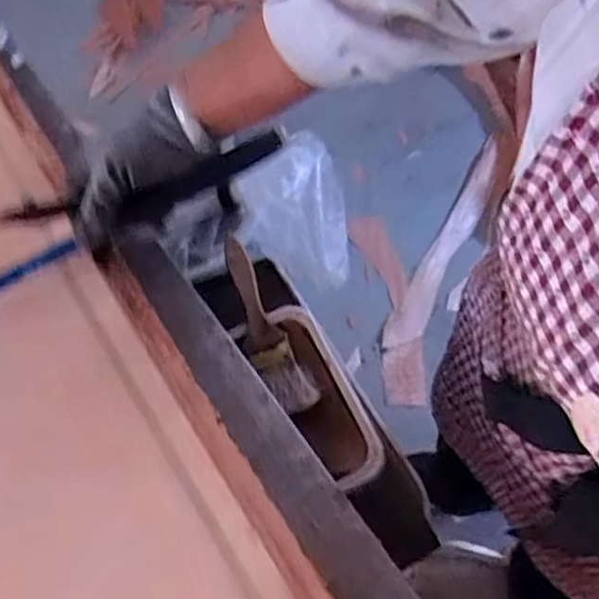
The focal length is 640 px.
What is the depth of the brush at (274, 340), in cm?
59.9
